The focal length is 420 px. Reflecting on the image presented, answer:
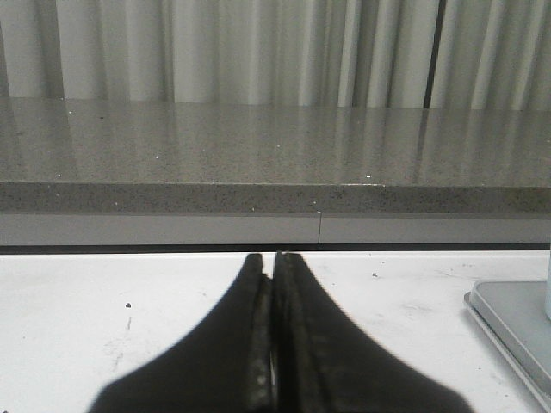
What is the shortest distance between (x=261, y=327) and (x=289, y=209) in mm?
457

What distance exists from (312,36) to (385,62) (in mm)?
207

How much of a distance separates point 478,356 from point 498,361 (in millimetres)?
16

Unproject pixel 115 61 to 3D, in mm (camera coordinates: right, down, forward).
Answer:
(-403, -316, 1068)

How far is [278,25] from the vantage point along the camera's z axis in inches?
42.79

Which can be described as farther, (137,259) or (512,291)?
(137,259)

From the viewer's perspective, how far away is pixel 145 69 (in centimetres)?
106.5

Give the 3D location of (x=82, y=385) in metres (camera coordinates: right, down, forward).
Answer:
(-0.154, 0.157, 0.337)

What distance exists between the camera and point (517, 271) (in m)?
0.530

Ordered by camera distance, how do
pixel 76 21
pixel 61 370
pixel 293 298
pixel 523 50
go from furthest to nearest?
pixel 523 50
pixel 76 21
pixel 61 370
pixel 293 298

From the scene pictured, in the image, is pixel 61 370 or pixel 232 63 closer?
pixel 61 370

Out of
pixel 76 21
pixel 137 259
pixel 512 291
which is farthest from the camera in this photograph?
pixel 76 21

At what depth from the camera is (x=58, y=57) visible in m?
1.058

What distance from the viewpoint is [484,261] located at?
1.816 feet

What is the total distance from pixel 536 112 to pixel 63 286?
1.197 m

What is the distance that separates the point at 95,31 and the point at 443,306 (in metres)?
0.988

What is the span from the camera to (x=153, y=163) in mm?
586

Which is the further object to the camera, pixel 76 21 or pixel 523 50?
pixel 523 50

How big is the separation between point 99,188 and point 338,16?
31.72 inches

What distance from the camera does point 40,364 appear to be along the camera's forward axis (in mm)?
356

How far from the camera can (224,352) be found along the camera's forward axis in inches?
2.61

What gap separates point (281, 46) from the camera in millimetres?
1105

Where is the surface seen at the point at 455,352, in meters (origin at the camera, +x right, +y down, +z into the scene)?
(0.163, 0.150, 0.388)
